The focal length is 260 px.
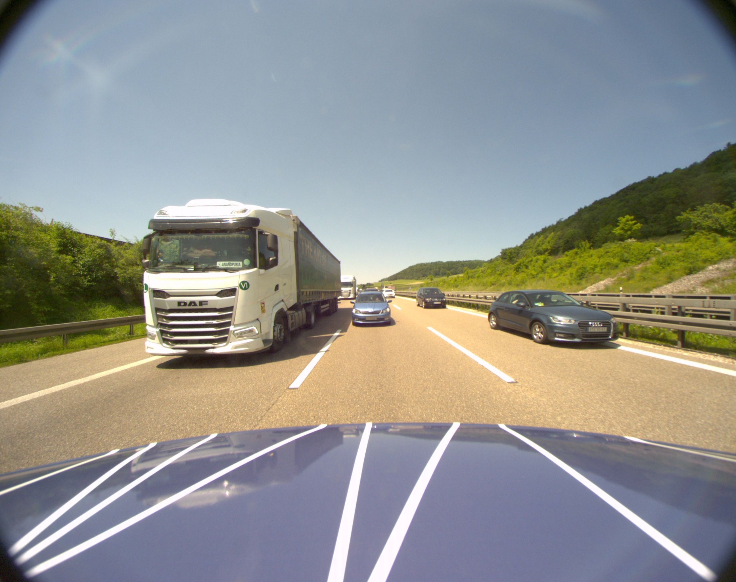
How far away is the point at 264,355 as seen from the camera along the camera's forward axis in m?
5.75

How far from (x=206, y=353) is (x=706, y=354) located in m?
11.0

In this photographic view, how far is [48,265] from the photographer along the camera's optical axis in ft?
30.6

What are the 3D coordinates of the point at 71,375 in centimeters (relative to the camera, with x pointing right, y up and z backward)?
(-638, -174, -552)

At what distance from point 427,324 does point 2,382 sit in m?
12.2

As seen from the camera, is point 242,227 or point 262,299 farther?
point 262,299

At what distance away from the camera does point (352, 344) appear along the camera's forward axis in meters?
8.00

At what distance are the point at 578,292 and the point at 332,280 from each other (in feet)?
125

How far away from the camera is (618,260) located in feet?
128

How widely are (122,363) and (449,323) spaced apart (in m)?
11.4

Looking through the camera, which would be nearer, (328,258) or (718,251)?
(328,258)

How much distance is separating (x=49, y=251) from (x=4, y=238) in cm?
183

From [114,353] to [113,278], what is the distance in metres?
8.26

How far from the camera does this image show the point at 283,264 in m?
7.10

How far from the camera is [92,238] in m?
16.4

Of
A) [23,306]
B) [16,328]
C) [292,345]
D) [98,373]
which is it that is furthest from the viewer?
[23,306]

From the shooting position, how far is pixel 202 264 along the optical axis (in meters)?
6.62

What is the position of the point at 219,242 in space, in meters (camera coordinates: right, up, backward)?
(-3.10, 1.07, -5.34)

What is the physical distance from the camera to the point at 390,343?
7.99m

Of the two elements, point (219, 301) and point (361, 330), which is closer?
point (219, 301)

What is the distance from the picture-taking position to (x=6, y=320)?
28.0ft

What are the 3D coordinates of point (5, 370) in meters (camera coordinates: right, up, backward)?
(-8.22, -1.74, -5.84)

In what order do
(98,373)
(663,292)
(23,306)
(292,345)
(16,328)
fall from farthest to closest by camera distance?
1. (663,292)
2. (23,306)
3. (16,328)
4. (292,345)
5. (98,373)
